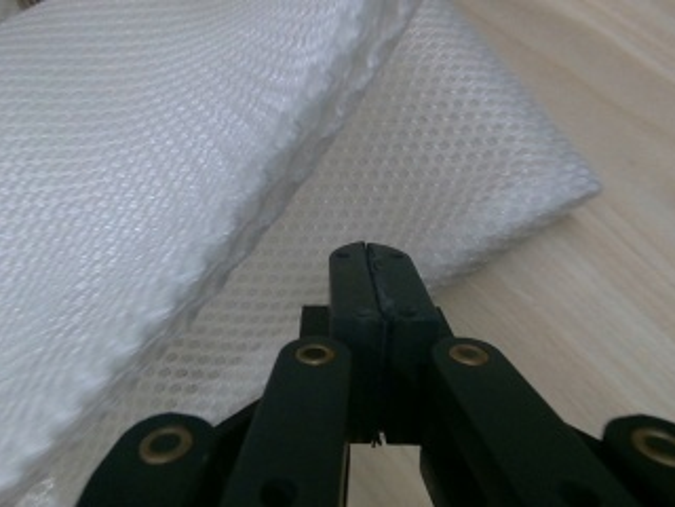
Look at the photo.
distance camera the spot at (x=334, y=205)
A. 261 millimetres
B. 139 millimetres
B.
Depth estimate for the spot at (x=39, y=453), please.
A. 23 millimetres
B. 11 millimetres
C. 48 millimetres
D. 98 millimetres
D.
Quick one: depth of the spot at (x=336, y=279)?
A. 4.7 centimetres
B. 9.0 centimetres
B.
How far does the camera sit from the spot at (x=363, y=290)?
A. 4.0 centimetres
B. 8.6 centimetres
B.
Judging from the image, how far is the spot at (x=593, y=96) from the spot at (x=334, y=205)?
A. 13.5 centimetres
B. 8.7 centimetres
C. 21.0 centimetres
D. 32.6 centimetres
B.
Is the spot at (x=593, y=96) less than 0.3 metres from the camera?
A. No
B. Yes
B.
